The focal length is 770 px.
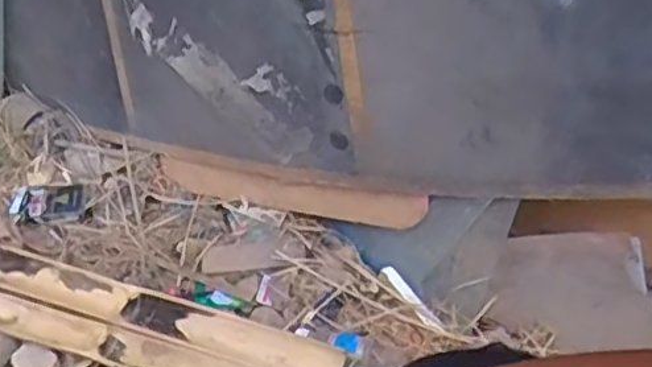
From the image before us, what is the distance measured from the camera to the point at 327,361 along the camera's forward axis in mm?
913

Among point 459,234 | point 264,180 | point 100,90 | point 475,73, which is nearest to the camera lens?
point 475,73

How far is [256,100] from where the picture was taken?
1.01 m

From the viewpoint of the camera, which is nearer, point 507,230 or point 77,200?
point 507,230

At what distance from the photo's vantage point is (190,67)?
3.517 ft

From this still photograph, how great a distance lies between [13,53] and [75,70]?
17.0cm

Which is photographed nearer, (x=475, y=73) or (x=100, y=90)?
(x=475, y=73)

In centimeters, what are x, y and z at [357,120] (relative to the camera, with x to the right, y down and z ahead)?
(3.7, -7.6, 93.2)

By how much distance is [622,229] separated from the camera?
903 millimetres

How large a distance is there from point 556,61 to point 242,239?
0.50 meters

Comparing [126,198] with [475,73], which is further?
[126,198]

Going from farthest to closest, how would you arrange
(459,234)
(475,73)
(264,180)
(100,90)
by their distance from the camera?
(100,90) → (264,180) → (459,234) → (475,73)

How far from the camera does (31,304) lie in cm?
100.6

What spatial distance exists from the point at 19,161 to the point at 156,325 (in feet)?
1.54

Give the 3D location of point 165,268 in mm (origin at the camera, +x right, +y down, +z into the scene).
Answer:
(-223, 118, 1062)

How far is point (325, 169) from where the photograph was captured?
101.2 centimetres

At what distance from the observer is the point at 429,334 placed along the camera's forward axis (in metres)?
0.97

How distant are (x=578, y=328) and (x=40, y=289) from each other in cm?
69.9

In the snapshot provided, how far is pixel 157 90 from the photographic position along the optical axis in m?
1.14

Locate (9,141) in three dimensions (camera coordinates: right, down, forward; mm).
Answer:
(-540, -71, 1301)

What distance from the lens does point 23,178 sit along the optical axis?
1.19 metres

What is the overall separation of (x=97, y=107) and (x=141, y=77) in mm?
161

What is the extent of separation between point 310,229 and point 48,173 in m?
0.43
